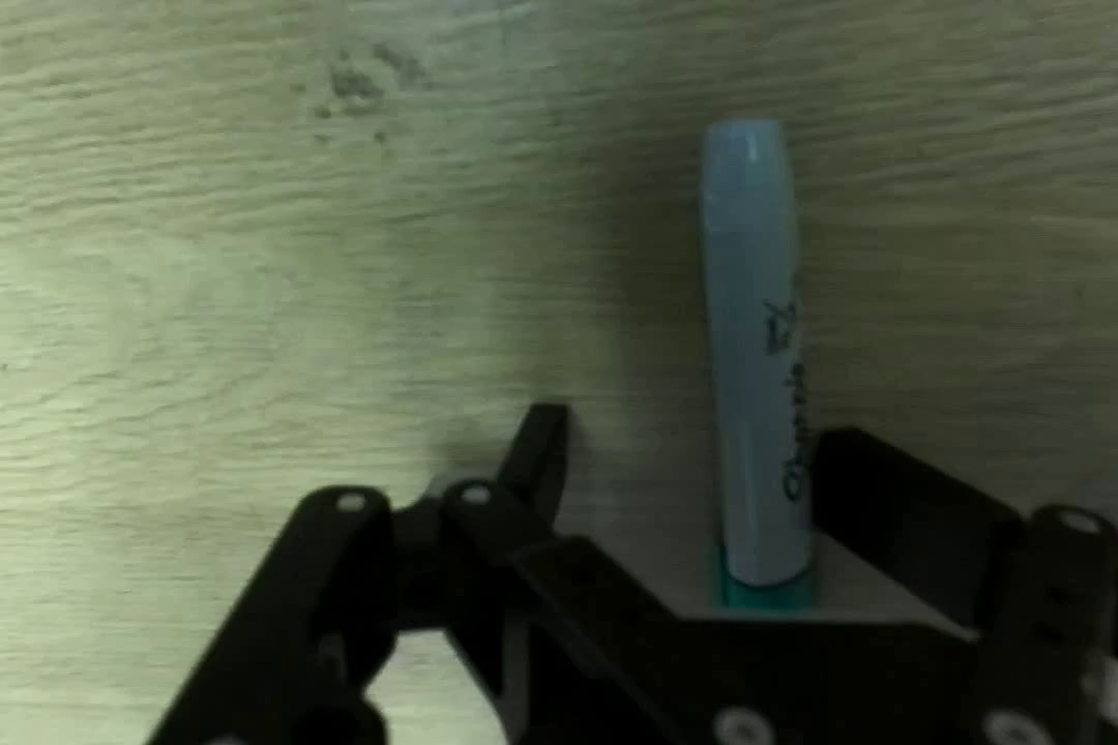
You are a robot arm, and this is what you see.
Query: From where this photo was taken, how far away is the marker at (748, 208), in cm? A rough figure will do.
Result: About 12 centimetres.
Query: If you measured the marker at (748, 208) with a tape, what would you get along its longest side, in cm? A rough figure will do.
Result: About 9 centimetres.
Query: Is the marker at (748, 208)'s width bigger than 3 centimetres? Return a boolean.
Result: False
